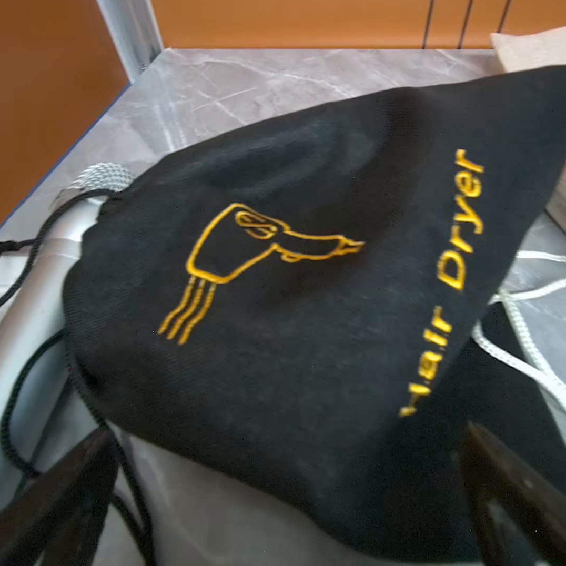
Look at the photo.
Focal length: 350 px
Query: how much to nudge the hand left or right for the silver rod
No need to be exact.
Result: The side offset from the fingertips to the silver rod works out to 11 centimeters left.
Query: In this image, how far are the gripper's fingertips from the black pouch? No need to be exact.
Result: The black pouch sits 4 centimeters from the gripper's fingertips.
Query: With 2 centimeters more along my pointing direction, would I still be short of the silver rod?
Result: yes
